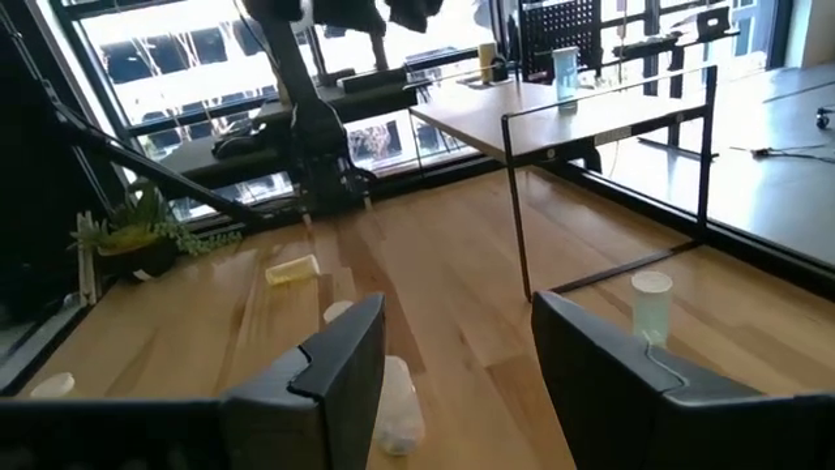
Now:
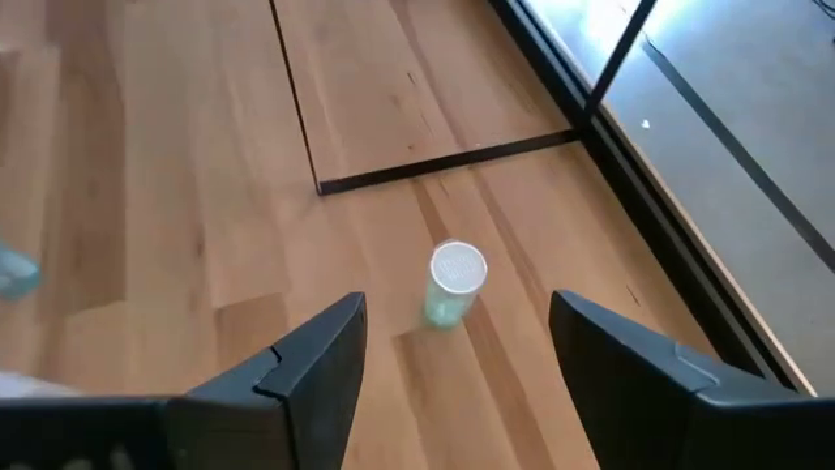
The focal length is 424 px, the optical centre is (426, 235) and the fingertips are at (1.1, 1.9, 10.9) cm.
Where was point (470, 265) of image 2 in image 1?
[660, 279]
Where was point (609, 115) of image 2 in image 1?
[718, 220]
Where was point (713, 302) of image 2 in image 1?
out of view
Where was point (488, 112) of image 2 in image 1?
[627, 244]
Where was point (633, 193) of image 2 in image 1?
[766, 256]
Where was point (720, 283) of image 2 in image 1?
out of view
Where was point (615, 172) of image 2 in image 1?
[742, 250]
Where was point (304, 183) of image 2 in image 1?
[518, 299]
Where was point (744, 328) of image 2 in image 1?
out of view
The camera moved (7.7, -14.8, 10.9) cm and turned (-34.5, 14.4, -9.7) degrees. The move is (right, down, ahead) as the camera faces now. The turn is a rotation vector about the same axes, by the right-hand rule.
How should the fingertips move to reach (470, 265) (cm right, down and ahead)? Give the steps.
Same point in image 1: (660, 279)
Lens distortion: small
Without the rotation = (660, 279) rotated by (34.5, -14.4, 9.7) degrees = (561, 46)
Disparity in y = 46 - 265 = -219 px
Pixels from centre = 46 - 235 = -189 px
Depth = (focal length * move down - pixels from centre * move ahead) / disparity = (424 * (-14.8) - (-189) * 10.9) / (-219) = (-6275.2 - (-2060.1)) / (-219) = -4215.1 / (-219) = 19.2 cm
Right of the camera = (x - centre x) * depth / focal length = (470 - 426) * 19.2 / 424 = 2.0 cm
Down from the camera = (y - centre y) * depth / focal length = (265 - 235) * 19.2 / 424 = 1.4 cm
From the fingertips = (right, down, depth) - fingertips = (2.0, 1.4, 19.2) - (1.1, 1.9, 10.9) = (0.9, -0.5, 8.3) cm
Would the fingertips close on that exact spot? no
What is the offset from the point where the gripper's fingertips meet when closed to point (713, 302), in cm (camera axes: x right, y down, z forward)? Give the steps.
Same point in image 1: out of view, so can't triangulate
Depth ≈ 24.8 cm
Right of the camera ≈ 17.0 cm
Down from the camera ≈ 4.0 cm
From the fingertips = (right, down, depth) - fingertips = (17.0, 4.0, 24.8) - (1.1, 1.9, 10.9) = (15.9, 2.1, 13.9) cm
Would the fingertips close on that exact spot? no
